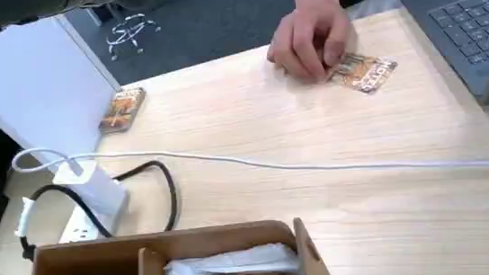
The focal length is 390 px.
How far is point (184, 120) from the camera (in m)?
0.51
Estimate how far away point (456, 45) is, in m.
0.37
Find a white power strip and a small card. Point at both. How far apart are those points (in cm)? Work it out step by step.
White power strip: pixel (80, 229), depth ~ 41.9 cm
Small card: pixel (365, 73), depth ~ 41.9 cm
Gap across the image ~ 35.5 cm
Depth gap = 41.9 - 41.9 = 0.0 cm
Straight-line distance = sqrt(gap across the image**2 + depth gap**2) = sqrt(35.5**2 + 0.0**2) = 35.5 cm
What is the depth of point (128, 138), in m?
0.53
